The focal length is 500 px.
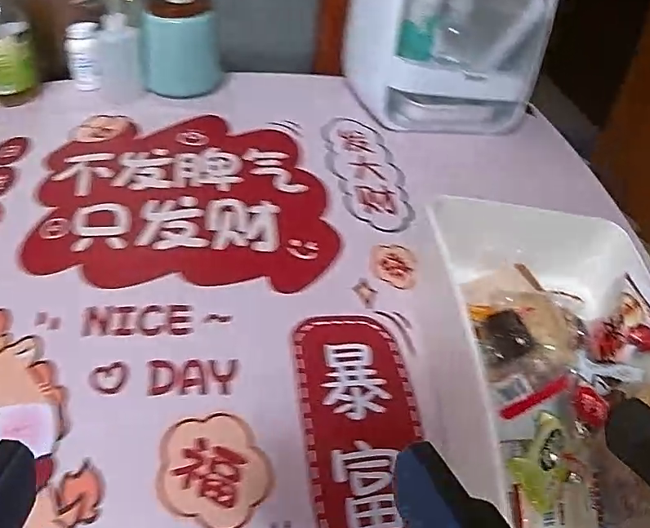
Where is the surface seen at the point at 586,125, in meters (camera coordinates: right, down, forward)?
(1.628, -0.852, 2.690)

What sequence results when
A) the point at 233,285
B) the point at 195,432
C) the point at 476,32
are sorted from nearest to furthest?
the point at 195,432
the point at 233,285
the point at 476,32

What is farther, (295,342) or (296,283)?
(296,283)

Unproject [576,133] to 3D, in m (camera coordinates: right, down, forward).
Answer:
(1.466, -0.754, 2.561)

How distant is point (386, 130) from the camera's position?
686 mm

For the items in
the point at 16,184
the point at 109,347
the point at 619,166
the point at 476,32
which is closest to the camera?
the point at 109,347

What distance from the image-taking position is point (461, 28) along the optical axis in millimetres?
601

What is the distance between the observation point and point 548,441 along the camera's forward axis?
1.108 ft

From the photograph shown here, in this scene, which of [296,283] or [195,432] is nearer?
[195,432]

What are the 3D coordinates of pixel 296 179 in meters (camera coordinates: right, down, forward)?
(-0.030, -0.098, 0.575)

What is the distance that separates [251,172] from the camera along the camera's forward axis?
0.572 metres

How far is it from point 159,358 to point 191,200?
0.659 ft

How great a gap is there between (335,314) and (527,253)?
22.0cm

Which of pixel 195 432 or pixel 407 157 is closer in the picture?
pixel 195 432

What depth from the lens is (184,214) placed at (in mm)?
506

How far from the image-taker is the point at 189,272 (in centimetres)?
45.3

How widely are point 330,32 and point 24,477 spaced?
2.593 ft

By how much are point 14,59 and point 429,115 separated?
588mm

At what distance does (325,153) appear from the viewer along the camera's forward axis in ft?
2.038

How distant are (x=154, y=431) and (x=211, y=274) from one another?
0.162m

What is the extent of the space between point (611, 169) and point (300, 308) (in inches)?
87.32

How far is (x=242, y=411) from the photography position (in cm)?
36.7

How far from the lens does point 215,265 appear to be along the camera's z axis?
0.464m
